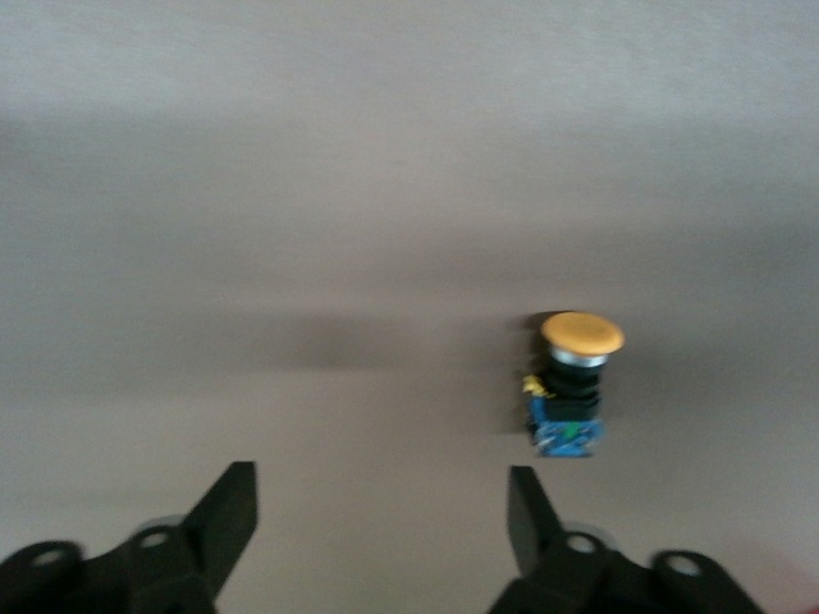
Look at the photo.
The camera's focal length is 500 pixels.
The lateral move that lines the hand up with the button located at 570,384 is 0.091 meters to the right.
Along where the gripper points, the separation between its tips and the button located at 570,384 is 0.093 meters.
In this camera frame, the fingers aim at the button located at 570,384 once they move up.
